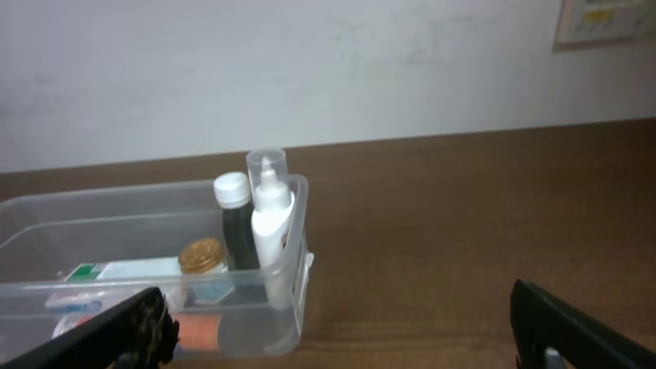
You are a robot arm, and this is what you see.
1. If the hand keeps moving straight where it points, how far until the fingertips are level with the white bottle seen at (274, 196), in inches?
Approximately 6.4 in.
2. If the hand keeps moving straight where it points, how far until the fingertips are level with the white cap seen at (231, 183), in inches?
Approximately 7.2 in.
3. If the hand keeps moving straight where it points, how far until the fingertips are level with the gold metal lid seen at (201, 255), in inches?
Approximately 6.8 in.
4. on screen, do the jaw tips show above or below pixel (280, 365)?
In the camera image, the jaw tips are above pixel (280, 365).
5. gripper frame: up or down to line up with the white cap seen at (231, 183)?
In the gripper frame, pointing straight at the white cap seen at (231, 183) requires the gripper to move down.
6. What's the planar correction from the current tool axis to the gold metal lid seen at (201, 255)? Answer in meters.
Move the gripper 0.113 m left and 0.113 m down.
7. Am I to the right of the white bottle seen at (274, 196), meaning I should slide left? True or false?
True.
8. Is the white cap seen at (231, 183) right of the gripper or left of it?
Pretty sure it's left.
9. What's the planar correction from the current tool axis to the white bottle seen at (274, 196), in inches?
The in-plane displacement from the gripper axis to the white bottle seen at (274, 196) amounts to 1.6 in left and 1.8 in down.
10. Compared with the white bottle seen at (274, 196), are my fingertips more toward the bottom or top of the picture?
The fingertips are nearer the bottom of the picture than the white bottle seen at (274, 196).
